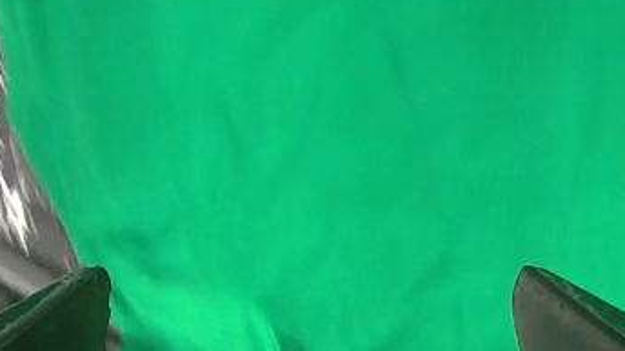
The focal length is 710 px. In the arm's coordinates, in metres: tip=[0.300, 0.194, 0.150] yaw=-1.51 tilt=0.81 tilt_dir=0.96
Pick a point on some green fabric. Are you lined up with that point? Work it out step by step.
Green fabric: pixel (376, 28)
Spot straight below the gripper: (563, 123)
Gap right in the picture ≈ -0.079 m
Gap up in the picture ≈ 0.025 m
Picture right, in the arm's axes = (cos(yaw), sin(yaw)) = (cos(-1.51), sin(-1.51)) = (0.061, -0.998)
Picture up, in the arm's axes = (-sin(yaw), cos(yaw)) = (0.998, 0.061)
Move = gap right · picture right + gap up · picture up = -0.079 · (0.061, -0.998) + 0.025 · (0.998, 0.061) = (0.020, 0.080) m
New position = tip + move = (0.300, 0.194) + (0.020, 0.080) = (0.320, 0.274) m
Length of the move = √(0.020² + 0.080²) = 0.082 m
Lined up (within 0.02 m)? 0.082 ≥ 0.02, so no
